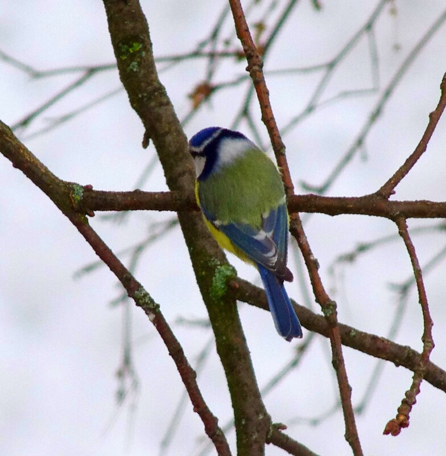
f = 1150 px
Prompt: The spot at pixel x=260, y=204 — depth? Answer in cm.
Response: About 60 centimeters.

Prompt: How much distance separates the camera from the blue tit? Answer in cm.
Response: About 60 centimeters.

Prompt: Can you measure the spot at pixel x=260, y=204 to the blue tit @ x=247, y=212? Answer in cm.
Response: About 1 centimeter.

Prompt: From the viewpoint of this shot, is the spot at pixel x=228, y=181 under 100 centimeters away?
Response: Yes.

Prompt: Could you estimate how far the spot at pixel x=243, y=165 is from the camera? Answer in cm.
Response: About 63 centimeters.

